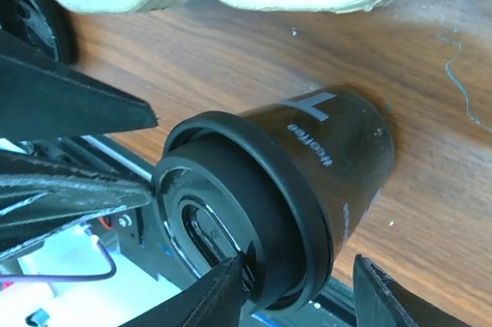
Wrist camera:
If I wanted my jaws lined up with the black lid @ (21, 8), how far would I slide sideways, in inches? About 9.4in to the left.
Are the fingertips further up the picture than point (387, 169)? No.
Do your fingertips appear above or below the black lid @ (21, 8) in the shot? The fingertips appear below the black lid @ (21, 8) in the shot.
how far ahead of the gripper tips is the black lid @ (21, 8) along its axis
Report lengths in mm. Looks like 274mm.
